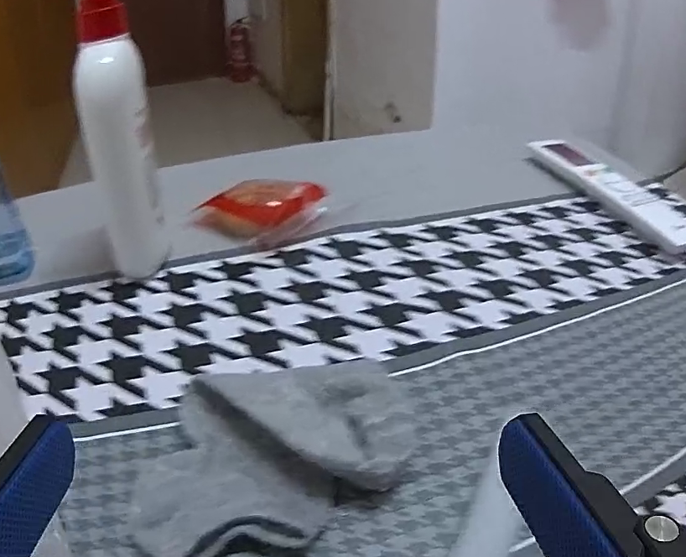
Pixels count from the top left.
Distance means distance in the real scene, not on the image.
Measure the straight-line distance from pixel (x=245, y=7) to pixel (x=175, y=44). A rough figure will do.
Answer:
They're about 57 centimetres apart.
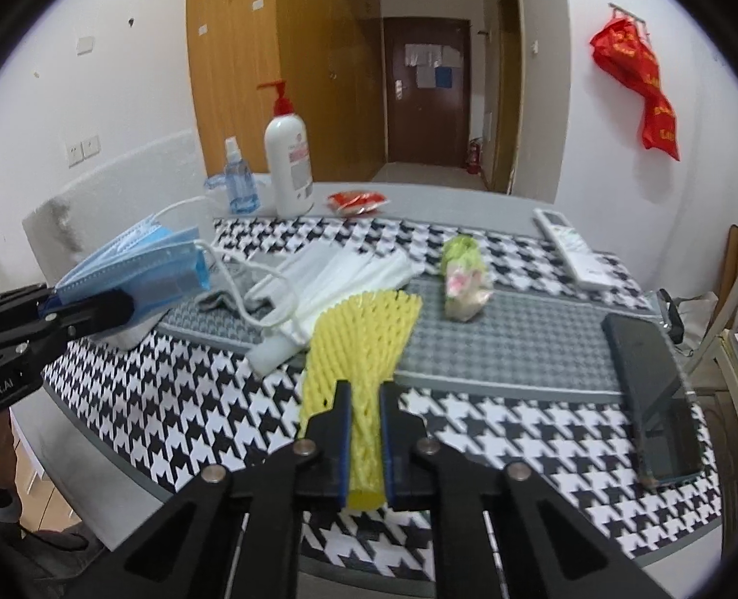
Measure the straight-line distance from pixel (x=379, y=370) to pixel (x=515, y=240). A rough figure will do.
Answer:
They're about 30 centimetres apart.
